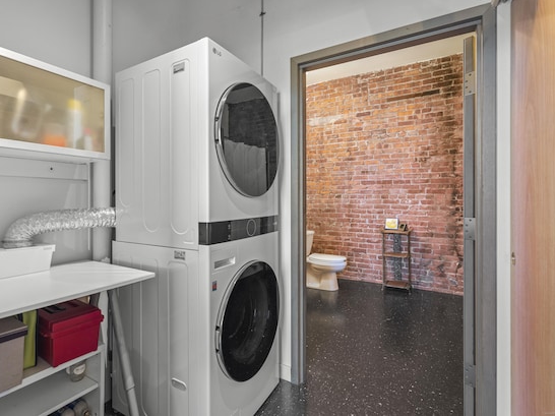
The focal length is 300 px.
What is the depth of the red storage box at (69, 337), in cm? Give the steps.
Edge pixels: (68, 300), (68, 361)
Real size ≈ 26.2 cm
Size in pixels = 361 - 300 = 61 px
Depth = focal length · real size / size in pixels = 300 · 26.2 / 61 = 128.9 cm
